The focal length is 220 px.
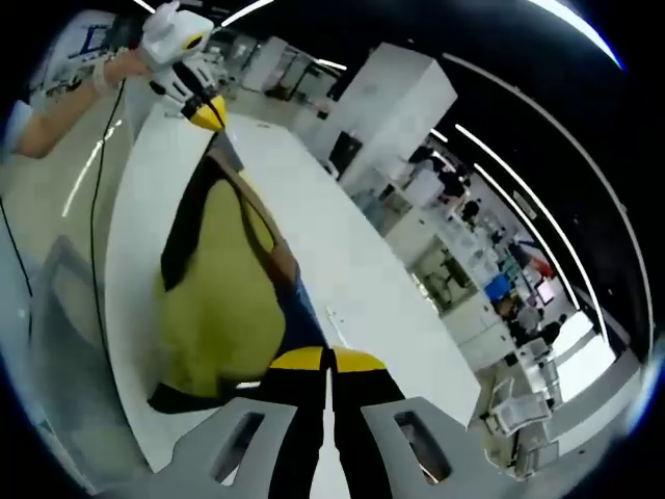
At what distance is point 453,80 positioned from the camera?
101.85 inches

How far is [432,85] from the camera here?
208.6 centimetres

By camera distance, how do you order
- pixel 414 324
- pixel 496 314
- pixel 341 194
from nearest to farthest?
1. pixel 414 324
2. pixel 341 194
3. pixel 496 314

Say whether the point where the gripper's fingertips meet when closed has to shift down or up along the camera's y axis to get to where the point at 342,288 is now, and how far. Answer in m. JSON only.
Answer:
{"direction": "down", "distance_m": 0.075}

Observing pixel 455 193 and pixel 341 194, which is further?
pixel 455 193

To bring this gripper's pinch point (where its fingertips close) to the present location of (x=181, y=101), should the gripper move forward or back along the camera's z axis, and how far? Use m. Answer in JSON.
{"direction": "forward", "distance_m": 0.047}

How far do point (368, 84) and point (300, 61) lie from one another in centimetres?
447.7

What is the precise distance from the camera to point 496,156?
345.4 cm

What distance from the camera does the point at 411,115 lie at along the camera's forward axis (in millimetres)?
2429

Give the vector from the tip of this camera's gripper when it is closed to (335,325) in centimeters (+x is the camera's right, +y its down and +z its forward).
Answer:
(0.8, 16.3, 47.9)

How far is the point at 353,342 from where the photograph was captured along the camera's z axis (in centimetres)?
59.7

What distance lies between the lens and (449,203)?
3682 mm

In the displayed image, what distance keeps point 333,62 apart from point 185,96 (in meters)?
7.280

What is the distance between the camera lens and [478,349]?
1.741 metres

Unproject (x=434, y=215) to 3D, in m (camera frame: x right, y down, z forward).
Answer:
(1.362, -0.436, 2.566)

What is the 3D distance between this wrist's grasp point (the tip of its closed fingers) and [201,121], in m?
0.287

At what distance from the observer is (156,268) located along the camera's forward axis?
1.332 feet

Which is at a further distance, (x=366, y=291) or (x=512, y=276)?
(x=512, y=276)

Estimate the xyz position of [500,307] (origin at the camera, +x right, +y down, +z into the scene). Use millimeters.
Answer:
(1757, 587, 1690)

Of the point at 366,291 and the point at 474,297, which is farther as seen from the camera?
the point at 474,297

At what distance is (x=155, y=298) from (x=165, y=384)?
0.189 m

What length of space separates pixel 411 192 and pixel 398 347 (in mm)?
2071

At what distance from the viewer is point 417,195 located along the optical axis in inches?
91.21

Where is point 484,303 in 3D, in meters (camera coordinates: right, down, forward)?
(1.559, 0.532, 1.748)

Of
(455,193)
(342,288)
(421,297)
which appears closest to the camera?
(342,288)

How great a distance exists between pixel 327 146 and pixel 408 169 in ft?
4.145

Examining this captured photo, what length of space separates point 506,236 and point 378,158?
5.294 metres
